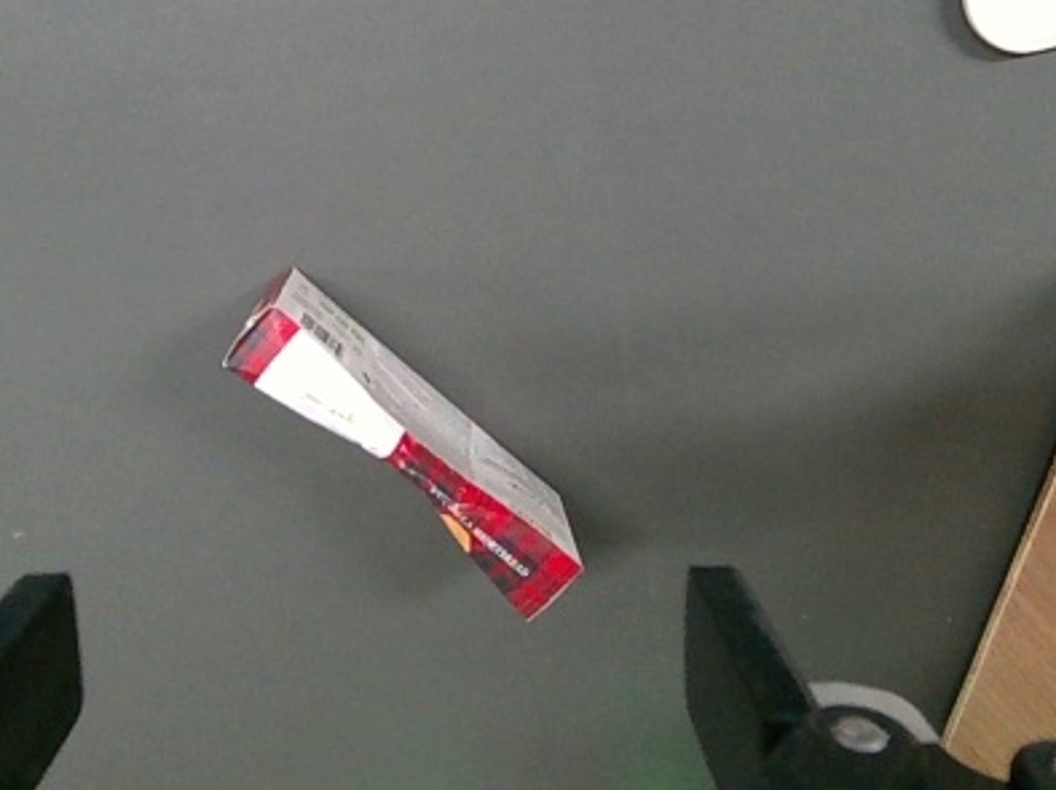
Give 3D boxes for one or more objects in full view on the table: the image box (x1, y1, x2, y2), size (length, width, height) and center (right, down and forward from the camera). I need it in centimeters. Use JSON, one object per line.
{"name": "red and white box", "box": [222, 268, 582, 619], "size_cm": [21.0, 4.8, 10.0], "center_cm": [-6.4, 1.7, 57.3]}

